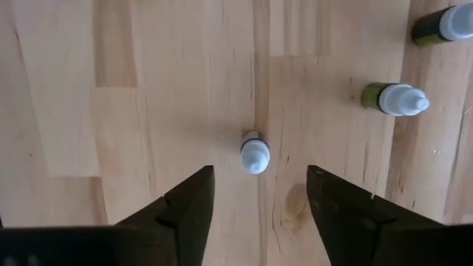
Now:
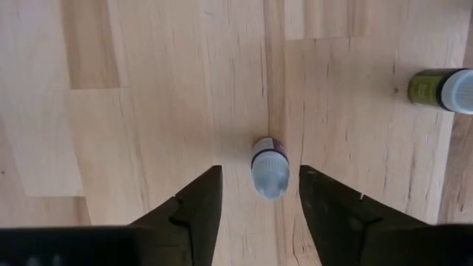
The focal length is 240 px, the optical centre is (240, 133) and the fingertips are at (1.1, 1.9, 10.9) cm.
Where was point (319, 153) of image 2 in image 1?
[294, 144]
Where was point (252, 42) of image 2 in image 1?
[244, 56]
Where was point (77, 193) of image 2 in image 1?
[94, 173]
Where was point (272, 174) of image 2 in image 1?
[256, 157]
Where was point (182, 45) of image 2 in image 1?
[188, 55]
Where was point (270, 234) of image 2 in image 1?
[254, 208]
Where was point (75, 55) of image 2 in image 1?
[101, 59]
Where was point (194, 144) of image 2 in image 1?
[195, 134]
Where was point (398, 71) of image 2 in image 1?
[354, 83]
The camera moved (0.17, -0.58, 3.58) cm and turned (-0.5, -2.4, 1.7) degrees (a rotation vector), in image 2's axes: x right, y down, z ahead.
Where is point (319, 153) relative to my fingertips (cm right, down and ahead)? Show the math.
Match in image 1: (294, 144)
Lens distortion: small
Corrected for the turn = (294, 144) rotated by (0.5, 2.4, -1.7) degrees = (305, 140)
Disparity in x = 305 − 319 = -14 px
Pixels from centre = 305 − 240 = 65 px
Depth = (focal length × move right − pixels from centre × move ahead) ÷ disparity = (240 × 0.17 − 65 × 3.58) ÷ (-14) = (40.8 − 232.7) ÷ (-14) = -191.9 ÷ (-14) = 13.7 cm
Right of the camera = (x − centre x) × depth ÷ focal length = (319 − 240) × 13.7 ÷ 240 = 4.5 cm
Down from the camera = (y − centre y) × depth ÷ focal length = (153 − 133) × 13.7 ÷ 240 = 1.1 cm
Offset = (right, down, depth) − fingertips = (4.5, 1.1, 13.7) − (1.1, 1.9, 10.9) = (3.4, -0.8, 2.8) cm
Between the fingers? no
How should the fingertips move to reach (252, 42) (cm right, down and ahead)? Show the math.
Match in image 1: (244, 56)
Lens distortion: small
Corrected for the turn = (244, 56) rotated by (0.5, 2.4, -1.7) degrees = (252, 53)
Disparity in y = 53 − 42 = 11 px
Pixels from centre = 53 − 133 = -80 px
Depth = (focal length × move down − pixels from centre × move ahead) ÷ disparity = (240 × (-0.58) − (-80) × 3.58) ÷ 11 = (-139.2 − (-286.4)) ÷ 11 = 147.2 ÷ 11 = 13.4 cm
Right of the camera = (x − centre x) × depth ÷ focal length = (252 − 240) × 13.4 ÷ 240 = 0.7 cm
Down from the camera = (y − centre y) × depth ÷ focal length = (42 − 133) × 13.4 ÷ 240 = -5.1 cm
Offset = (right, down, depth) − fingertips = (0.7, -5.1, 13.4) − (1.1, 1.9, 10.9) = (-0.4, -7.0, 2.5) cm
Between the fingers? no
